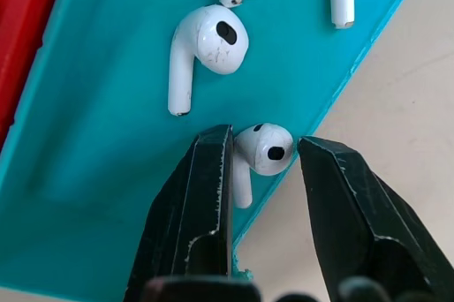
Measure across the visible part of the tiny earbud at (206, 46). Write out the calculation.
Real span ≈ 2.4 cm
Edges: (169, 79), (239, 19)
Span in the image = √((239 − 169)² + (79 − 19)²) = 92 px
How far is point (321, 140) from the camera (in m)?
0.093
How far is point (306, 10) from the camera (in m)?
0.092
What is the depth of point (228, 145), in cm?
8.5
